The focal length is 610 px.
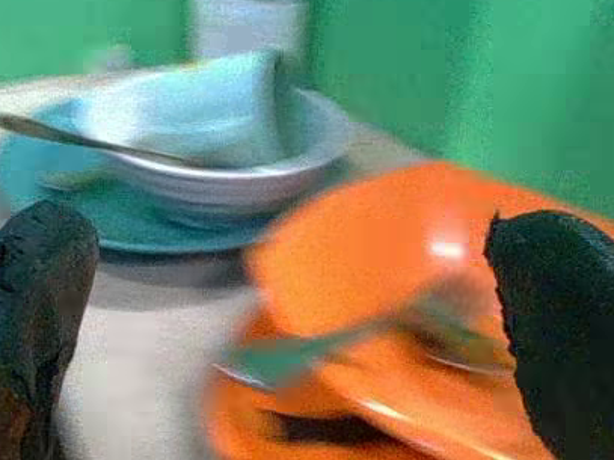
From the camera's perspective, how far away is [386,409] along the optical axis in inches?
8.04

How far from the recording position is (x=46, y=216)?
0.086m

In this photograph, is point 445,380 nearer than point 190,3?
Yes

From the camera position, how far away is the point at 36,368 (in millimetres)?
73

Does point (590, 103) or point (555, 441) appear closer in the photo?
point (555, 441)

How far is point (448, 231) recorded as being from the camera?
0.310m

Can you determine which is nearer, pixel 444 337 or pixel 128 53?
pixel 444 337

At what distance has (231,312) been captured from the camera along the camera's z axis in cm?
30.9

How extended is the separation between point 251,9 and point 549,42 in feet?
0.804

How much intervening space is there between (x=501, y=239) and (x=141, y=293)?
249 millimetres

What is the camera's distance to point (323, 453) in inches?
9.24

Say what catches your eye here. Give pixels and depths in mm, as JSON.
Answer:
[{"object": "utensil", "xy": [373, 346], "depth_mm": 262}]

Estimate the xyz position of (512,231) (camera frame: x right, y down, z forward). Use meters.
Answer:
(0.031, 0.000, 0.097)

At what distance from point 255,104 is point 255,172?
4.8 cm

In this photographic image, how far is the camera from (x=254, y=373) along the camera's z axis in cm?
19.9

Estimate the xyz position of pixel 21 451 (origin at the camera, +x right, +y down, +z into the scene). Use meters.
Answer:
(-0.032, 0.025, 0.068)

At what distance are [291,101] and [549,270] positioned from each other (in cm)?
30.1

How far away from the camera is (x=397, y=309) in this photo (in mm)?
289
